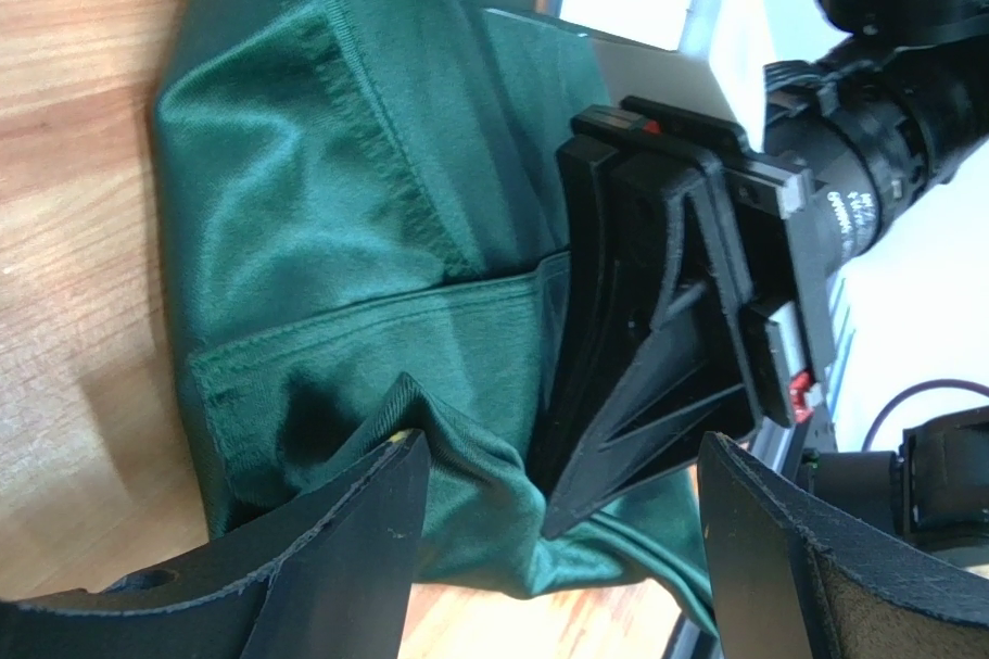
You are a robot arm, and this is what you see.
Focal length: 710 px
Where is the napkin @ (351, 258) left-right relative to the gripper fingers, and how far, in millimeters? Around 55 millimeters to the left.
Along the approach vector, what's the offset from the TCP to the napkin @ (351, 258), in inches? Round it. 2 inches more.
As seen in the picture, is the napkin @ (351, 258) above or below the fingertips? In the picture, the napkin @ (351, 258) is above the fingertips.
